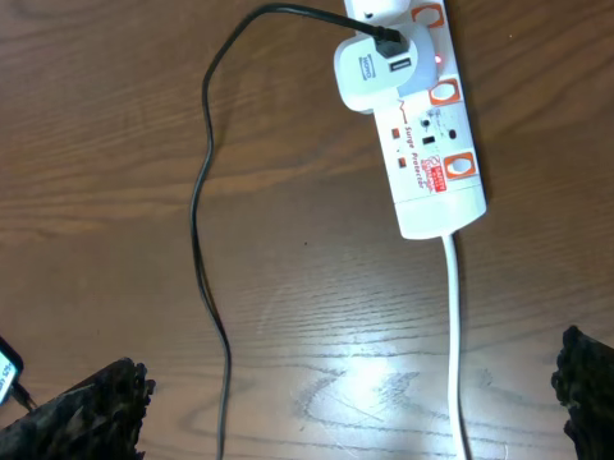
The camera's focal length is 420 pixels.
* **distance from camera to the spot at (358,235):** 0.353 metres
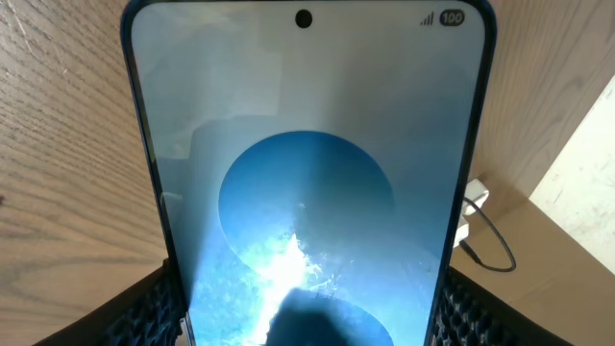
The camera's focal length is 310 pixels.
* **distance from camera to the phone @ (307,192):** 0.078 metres
